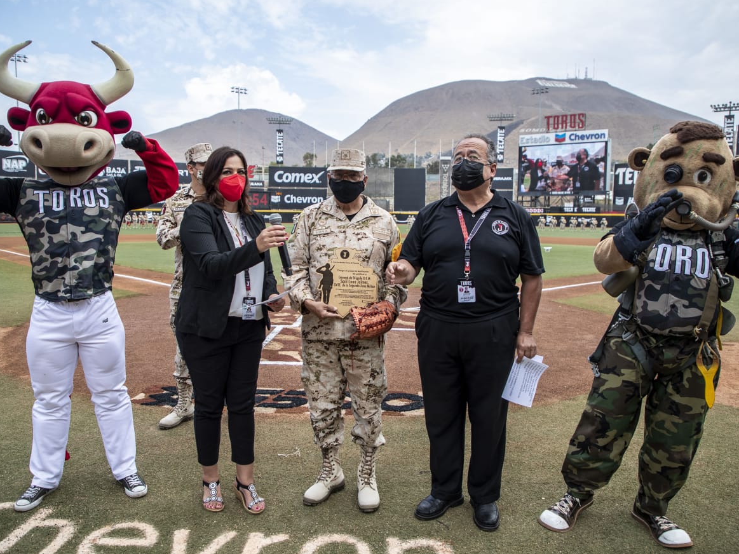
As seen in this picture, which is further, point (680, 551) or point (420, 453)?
point (420, 453)

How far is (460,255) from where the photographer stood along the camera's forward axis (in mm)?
3332

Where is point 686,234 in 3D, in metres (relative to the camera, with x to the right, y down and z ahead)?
(1.82, -0.24, 3.27)

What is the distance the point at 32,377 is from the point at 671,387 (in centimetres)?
384

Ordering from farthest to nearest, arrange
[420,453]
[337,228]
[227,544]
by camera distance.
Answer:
1. [420,453]
2. [337,228]
3. [227,544]

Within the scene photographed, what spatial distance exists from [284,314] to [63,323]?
6115mm

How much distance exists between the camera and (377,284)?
11.9ft

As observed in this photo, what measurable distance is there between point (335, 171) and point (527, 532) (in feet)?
8.14

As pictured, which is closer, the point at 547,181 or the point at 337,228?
the point at 337,228

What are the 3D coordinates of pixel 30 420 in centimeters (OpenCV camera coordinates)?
(-291, 123, 475)

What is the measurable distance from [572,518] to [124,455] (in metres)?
2.87

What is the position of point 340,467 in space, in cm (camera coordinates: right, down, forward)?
(-20, 130, 382)

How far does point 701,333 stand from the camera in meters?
3.17

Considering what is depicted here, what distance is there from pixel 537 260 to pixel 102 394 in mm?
2911

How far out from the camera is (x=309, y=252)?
3.71m

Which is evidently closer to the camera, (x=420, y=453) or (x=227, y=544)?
(x=227, y=544)

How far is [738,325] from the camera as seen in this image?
9.21 metres

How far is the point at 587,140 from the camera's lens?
52505mm

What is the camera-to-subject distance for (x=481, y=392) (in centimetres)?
339

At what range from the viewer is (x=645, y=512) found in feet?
11.1

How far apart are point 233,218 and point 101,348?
1186 mm

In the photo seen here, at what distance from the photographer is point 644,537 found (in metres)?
3.28

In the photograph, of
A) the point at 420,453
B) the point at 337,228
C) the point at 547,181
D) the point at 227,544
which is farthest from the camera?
the point at 547,181
